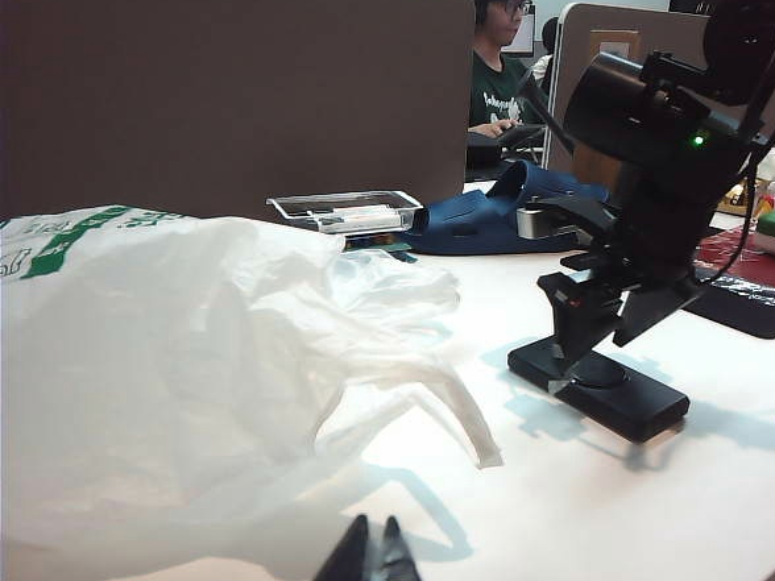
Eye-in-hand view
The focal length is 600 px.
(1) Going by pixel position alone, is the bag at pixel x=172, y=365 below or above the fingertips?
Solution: above
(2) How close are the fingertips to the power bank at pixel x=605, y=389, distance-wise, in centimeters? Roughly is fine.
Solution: 41 centimeters
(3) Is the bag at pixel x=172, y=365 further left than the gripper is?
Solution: yes
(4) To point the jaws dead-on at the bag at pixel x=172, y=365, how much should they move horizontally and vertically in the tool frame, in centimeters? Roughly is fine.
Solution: left 13 centimeters and down 10 centimeters
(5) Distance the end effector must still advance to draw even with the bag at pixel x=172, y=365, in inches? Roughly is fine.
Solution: 7 inches
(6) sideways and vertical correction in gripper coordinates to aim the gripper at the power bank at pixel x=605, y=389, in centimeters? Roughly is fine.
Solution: right 14 centimeters and down 21 centimeters
